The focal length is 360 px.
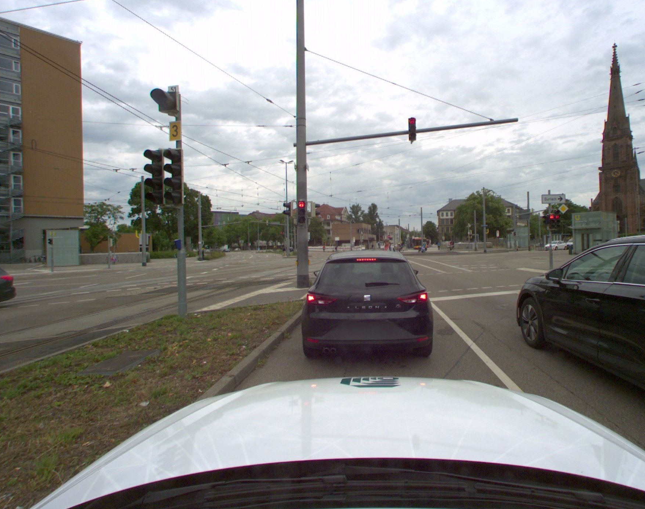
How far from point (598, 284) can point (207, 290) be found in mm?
13089

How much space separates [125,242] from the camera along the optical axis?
75.8 m

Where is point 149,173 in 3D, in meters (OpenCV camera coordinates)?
(-3.28, -1.57, 7.33)

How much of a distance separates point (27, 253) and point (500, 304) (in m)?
75.3

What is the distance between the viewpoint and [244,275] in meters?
22.0

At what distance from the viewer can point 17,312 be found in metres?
10.8

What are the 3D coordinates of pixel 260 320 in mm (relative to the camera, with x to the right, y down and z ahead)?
(-1104, 1240, 7020)

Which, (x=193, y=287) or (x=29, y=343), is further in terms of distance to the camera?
(x=193, y=287)

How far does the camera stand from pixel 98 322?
870 centimetres

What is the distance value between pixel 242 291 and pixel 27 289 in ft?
21.1

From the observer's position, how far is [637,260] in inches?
125

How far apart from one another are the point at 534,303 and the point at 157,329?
21.2 feet

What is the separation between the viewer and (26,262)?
2506 inches

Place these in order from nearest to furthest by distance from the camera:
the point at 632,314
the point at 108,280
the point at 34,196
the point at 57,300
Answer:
the point at 632,314
the point at 57,300
the point at 108,280
the point at 34,196

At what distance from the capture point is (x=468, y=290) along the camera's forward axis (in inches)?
446

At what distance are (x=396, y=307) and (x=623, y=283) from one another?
2370 mm

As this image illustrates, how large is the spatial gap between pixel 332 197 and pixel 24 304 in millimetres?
19584

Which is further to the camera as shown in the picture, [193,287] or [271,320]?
[193,287]

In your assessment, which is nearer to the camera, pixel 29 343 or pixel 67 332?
pixel 29 343

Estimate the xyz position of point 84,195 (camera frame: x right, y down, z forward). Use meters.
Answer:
(-41.13, -10.40, 68.11)

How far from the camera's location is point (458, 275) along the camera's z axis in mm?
17380

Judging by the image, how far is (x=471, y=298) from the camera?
9.52 m

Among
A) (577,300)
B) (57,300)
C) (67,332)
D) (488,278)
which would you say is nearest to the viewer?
(577,300)
